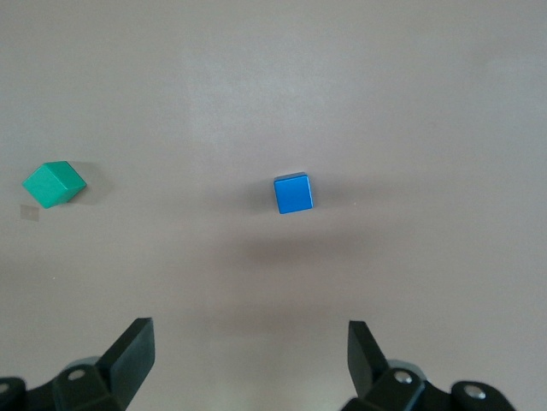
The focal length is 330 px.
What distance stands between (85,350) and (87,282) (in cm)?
13.3

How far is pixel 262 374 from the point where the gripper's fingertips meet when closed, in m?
0.493

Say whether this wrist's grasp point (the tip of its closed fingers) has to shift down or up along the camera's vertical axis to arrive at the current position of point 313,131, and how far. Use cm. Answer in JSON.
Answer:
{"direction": "up", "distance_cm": 17.5}

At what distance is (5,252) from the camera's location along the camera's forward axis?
548 millimetres

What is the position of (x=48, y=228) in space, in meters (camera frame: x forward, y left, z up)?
(0.539, 0.374, -0.035)

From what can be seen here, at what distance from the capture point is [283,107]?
497 millimetres

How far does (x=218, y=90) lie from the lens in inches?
19.41

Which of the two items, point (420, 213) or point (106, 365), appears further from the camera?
point (420, 213)

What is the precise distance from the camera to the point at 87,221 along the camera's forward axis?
0.536 metres

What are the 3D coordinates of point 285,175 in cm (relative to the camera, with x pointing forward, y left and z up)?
(51.8, -1.5, 4.8)

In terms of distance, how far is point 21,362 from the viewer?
0.591 m

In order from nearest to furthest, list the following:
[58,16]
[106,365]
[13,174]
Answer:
[106,365], [58,16], [13,174]

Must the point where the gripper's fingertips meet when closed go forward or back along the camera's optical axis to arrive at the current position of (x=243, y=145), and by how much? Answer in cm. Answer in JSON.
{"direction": "forward", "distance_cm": 34.5}

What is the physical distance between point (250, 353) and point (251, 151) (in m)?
0.351

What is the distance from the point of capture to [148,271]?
55.3 centimetres

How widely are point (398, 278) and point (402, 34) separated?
0.378m

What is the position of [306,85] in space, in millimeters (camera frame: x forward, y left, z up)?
(491, -46, 181)

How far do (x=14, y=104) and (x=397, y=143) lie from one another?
0.586 metres

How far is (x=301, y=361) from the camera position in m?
0.587

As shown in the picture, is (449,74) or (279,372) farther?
(279,372)

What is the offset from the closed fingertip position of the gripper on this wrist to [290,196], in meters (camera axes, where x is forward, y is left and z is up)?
(0.312, -0.032, 0.075)

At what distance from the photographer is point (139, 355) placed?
5.29 inches

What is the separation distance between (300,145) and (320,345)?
0.346m

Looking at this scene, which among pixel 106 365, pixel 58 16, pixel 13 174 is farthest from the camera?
pixel 13 174

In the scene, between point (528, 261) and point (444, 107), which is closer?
point (444, 107)

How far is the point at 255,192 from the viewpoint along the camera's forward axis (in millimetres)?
524

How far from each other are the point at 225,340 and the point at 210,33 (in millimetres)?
495
